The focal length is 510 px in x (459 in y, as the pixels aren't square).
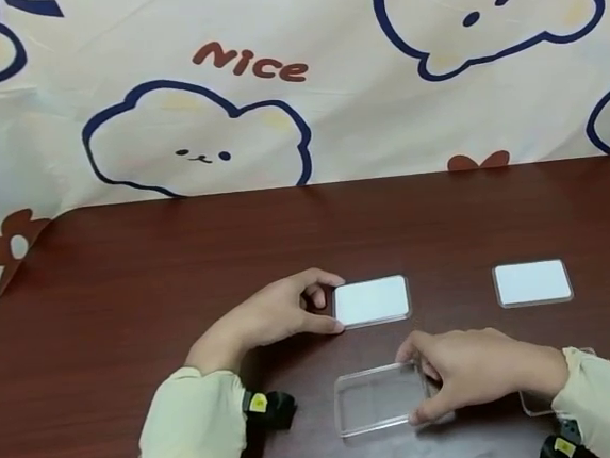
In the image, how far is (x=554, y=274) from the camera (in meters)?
0.52

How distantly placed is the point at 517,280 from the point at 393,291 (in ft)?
0.45

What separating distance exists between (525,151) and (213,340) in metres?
0.45

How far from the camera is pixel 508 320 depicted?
1.712 ft

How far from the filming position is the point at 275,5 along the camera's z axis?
461mm

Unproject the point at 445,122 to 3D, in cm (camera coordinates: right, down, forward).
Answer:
(16.7, -14.6, 60.9)

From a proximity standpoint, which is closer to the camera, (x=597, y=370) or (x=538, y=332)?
(x=597, y=370)

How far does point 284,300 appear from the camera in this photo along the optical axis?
0.52 metres

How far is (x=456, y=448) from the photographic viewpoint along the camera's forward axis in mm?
457

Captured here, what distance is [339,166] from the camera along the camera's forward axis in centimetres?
69.1

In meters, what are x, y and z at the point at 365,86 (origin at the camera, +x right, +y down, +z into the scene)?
(0.062, -0.173, 0.556)

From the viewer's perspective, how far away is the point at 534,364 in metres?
0.38

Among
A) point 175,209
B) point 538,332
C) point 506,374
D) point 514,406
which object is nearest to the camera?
point 506,374

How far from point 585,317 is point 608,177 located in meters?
0.25

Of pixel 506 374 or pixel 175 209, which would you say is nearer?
pixel 506 374

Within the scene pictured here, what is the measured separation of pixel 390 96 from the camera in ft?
1.87

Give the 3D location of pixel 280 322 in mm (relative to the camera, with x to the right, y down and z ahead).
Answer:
(-19, 94, 505)

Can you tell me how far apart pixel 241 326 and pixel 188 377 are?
56mm

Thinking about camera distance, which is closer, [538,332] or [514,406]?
[514,406]

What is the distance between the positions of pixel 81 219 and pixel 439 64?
517 mm

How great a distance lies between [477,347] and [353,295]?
184 millimetres

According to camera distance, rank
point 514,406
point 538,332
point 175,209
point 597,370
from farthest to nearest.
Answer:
point 175,209 → point 538,332 → point 514,406 → point 597,370

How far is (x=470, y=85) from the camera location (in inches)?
22.08
